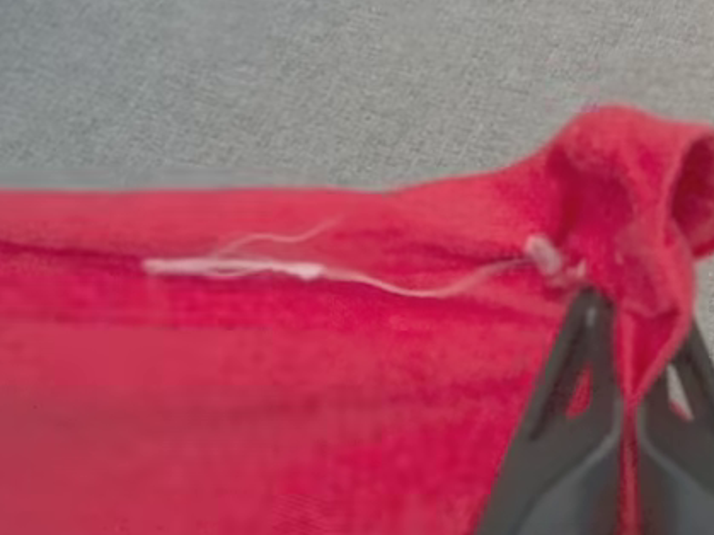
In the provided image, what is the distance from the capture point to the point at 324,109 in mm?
288

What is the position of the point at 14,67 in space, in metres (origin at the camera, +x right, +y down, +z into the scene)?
(-0.122, -0.074, 0.349)

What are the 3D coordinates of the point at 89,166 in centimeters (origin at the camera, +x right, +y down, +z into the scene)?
(-8.6, -3.4, 31.2)

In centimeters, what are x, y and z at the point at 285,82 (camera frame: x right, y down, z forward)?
(-2.3, -6.3, 30.0)

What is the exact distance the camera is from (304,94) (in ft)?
0.968

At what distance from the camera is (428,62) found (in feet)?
0.932

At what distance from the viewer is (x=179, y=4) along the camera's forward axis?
0.335m

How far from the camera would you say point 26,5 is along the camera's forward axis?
0.363m

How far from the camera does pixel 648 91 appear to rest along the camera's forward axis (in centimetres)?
24.8

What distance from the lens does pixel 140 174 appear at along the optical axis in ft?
0.988

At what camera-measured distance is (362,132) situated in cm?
27.9

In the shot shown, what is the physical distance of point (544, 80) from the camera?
0.264 metres
